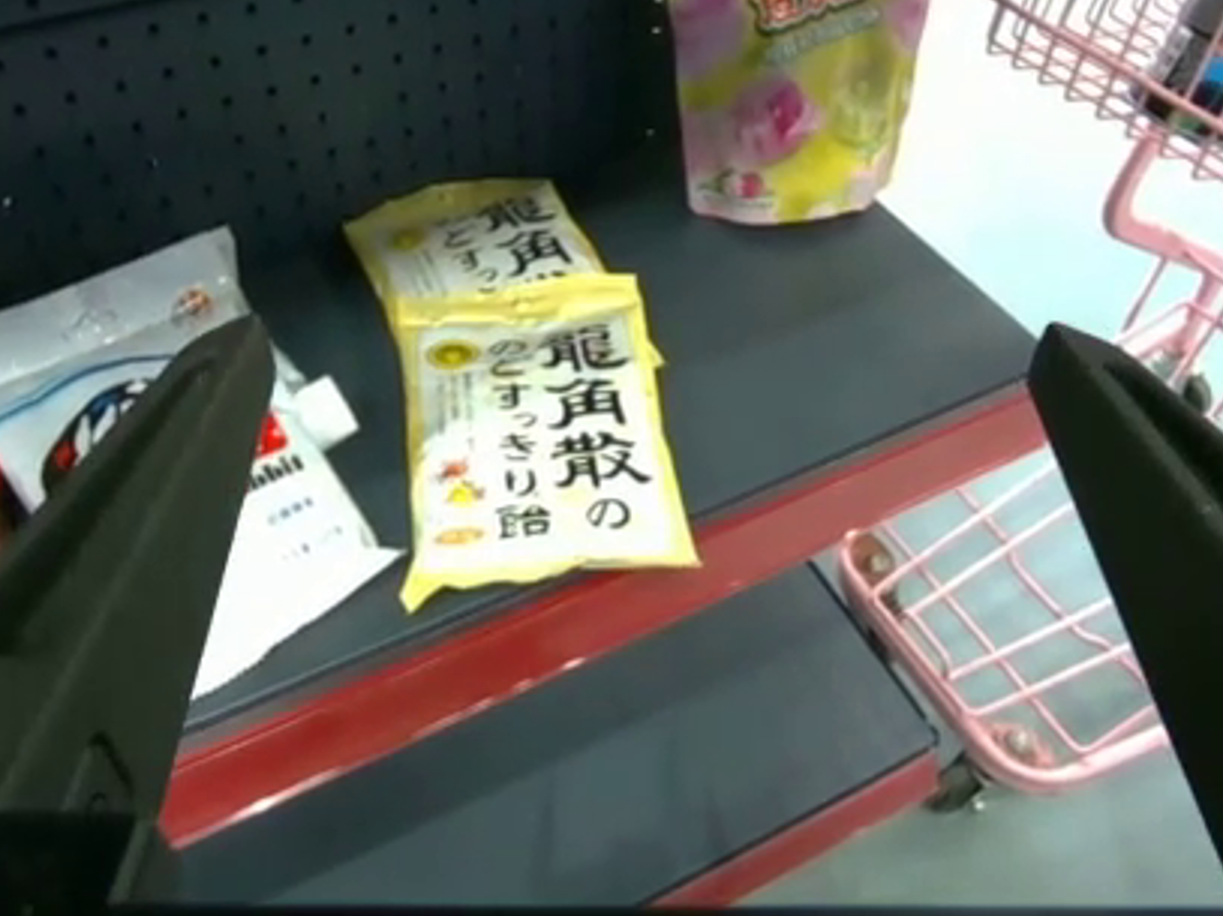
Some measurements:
Q: Grasp planning: width of the yellow candy packet at pixel (536,439), in centimetres? No need to be exact.
A: 12
Q: Tell me how far into the scene the yellow candy packet at pixel (536,439) sits, measured from the camera. [centimetres] No need to be exact.
A: 47
